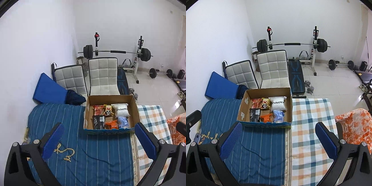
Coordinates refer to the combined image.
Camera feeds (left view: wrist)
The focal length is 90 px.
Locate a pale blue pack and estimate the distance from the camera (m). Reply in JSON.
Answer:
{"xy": [123, 121], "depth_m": 0.524}

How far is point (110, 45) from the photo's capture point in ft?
6.225

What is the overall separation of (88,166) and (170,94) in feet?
7.727

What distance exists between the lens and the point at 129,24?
1444mm

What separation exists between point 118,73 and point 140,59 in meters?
0.876

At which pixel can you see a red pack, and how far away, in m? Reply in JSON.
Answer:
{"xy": [98, 109], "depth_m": 0.622}

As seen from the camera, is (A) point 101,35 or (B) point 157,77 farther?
(B) point 157,77

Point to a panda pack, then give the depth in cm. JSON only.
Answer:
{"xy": [108, 110], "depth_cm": 60.8}

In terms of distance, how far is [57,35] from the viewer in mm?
1012

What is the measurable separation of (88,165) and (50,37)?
4.329 ft

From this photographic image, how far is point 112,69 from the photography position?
1160 millimetres

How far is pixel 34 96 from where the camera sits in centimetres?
67.7

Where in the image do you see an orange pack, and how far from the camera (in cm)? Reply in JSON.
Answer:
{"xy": [111, 124], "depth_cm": 52.1}

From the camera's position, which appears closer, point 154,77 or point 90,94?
point 90,94

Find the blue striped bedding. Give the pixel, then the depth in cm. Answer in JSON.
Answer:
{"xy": [83, 154], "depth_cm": 44.1}

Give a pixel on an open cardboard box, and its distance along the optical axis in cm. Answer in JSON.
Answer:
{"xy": [135, 110], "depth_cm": 53.0}

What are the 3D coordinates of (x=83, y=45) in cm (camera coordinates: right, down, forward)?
(-24.8, -118.6, 196.2)

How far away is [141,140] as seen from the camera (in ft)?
0.273

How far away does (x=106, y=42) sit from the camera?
1.853 metres

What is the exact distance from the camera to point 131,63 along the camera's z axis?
2.092 metres

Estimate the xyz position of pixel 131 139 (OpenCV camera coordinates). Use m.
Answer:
(0.246, 0.302, 0.477)

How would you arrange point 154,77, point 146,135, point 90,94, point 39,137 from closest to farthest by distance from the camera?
point 146,135 < point 39,137 < point 90,94 < point 154,77

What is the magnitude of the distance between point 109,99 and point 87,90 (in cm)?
69.6
